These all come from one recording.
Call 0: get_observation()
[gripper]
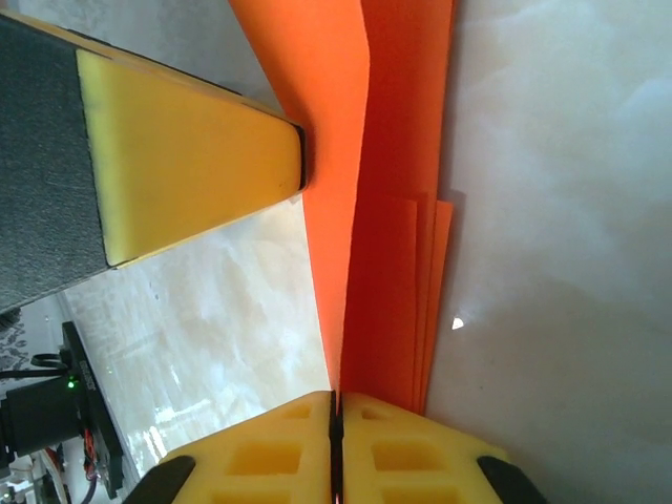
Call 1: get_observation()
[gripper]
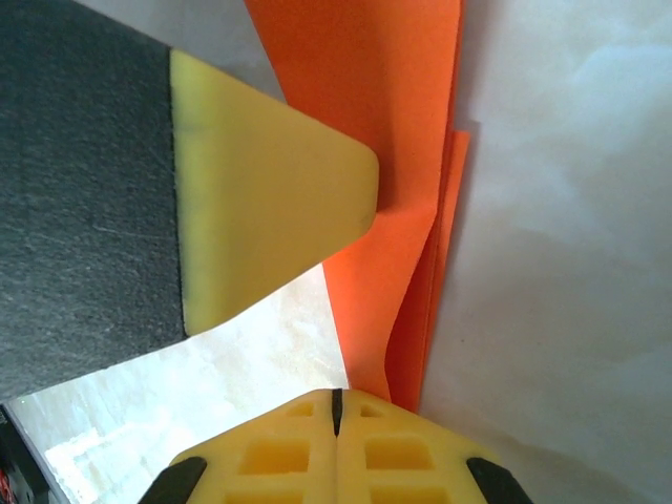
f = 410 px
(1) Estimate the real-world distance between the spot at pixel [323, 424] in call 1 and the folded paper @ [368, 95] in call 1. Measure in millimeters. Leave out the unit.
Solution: 63
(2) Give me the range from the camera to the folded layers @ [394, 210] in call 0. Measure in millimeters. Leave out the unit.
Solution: 75
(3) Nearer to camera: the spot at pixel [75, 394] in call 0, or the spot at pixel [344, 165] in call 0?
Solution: spot at pixel [344, 165] in call 0
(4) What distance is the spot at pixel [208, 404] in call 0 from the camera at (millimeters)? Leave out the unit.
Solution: 176
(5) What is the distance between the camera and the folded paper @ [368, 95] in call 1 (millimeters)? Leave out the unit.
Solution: 81
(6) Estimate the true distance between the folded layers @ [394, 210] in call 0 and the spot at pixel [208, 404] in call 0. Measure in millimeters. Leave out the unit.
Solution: 140
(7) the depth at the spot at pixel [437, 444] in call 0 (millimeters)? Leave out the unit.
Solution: 68
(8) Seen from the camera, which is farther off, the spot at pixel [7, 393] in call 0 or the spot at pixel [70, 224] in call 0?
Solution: spot at pixel [7, 393] in call 0
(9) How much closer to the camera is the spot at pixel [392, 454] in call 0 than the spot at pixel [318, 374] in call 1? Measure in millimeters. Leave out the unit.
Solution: 35
